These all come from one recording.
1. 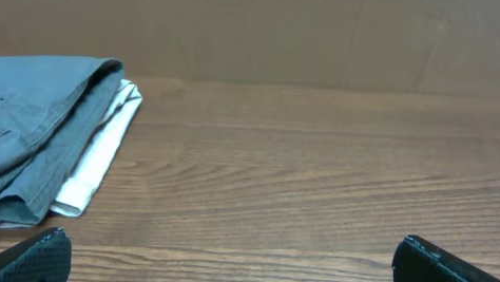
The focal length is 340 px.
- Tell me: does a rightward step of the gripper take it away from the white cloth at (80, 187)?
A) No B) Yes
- B)
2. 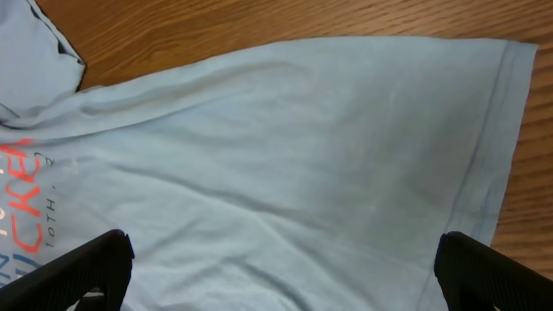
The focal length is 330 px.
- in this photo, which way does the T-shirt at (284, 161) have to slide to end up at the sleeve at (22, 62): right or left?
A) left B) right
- A)
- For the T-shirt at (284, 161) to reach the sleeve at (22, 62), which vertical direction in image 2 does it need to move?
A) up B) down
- A)
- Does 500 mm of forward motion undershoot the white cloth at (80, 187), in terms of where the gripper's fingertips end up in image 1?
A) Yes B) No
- B)
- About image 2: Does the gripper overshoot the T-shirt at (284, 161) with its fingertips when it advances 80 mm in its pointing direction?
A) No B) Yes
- A)
